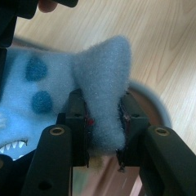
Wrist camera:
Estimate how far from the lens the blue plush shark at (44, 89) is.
Approx. 9.2 cm
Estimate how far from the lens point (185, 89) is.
Approx. 21.6 cm
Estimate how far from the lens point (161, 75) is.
Approx. 22.3 cm
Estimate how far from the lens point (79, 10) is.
Approx. 26.4 cm
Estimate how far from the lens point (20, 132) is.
Approx. 9.3 cm
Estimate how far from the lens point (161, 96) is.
Approx. 21.5 cm
